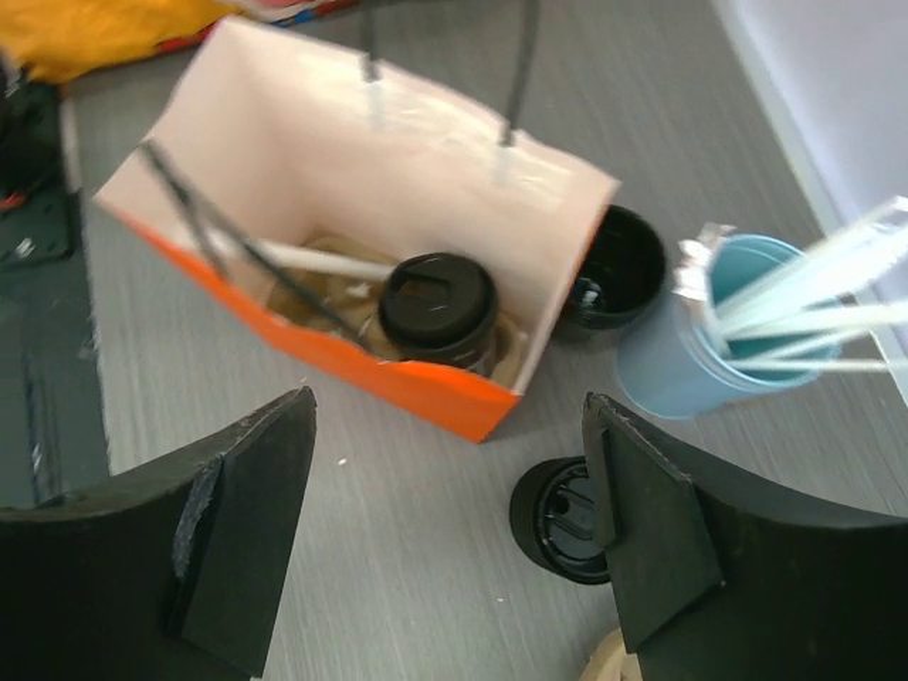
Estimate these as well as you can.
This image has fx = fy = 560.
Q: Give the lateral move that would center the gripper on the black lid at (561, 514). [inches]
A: right: 3.1 in
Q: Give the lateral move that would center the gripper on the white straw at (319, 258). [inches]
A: left: 3.7 in
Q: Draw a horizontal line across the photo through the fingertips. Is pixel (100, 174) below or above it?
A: above
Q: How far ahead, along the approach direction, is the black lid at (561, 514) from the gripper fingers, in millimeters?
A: ~82 mm
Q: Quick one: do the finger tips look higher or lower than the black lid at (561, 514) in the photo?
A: higher
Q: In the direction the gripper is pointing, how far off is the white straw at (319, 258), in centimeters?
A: ~21.5 cm
